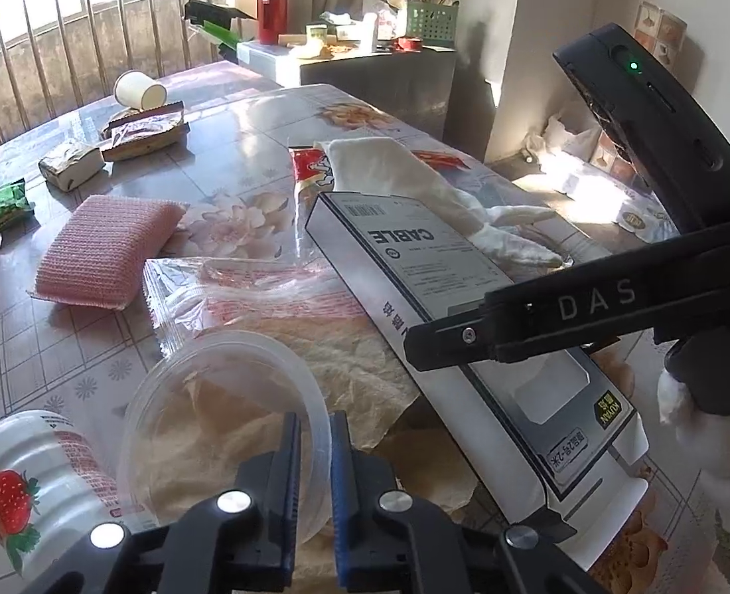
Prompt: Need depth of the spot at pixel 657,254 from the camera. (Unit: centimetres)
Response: 8.2 cm

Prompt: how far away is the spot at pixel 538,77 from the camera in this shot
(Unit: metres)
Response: 1.239 m

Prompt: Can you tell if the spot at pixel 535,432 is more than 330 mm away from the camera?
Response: no

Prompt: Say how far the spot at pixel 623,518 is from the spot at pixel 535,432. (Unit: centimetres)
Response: 8.5 cm

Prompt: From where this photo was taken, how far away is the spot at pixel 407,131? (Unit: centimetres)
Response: 42.7 cm

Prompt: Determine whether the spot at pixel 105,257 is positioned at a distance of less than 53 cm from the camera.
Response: yes

